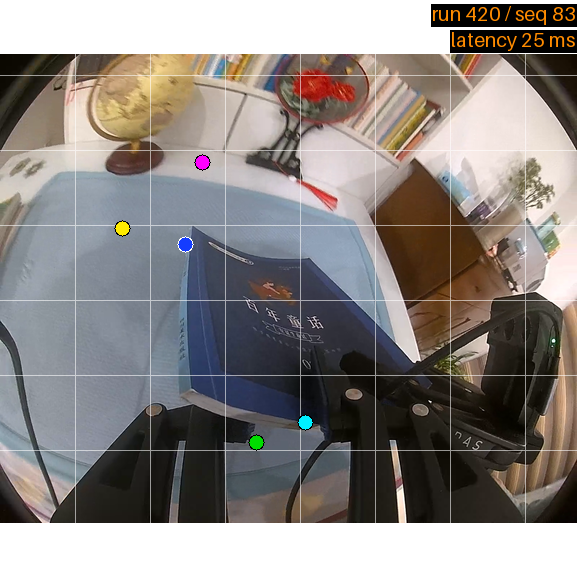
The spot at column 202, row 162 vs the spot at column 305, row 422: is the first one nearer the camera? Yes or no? No
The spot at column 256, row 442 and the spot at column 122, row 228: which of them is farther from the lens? The spot at column 122, row 228
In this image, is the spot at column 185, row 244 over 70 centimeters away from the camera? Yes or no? No
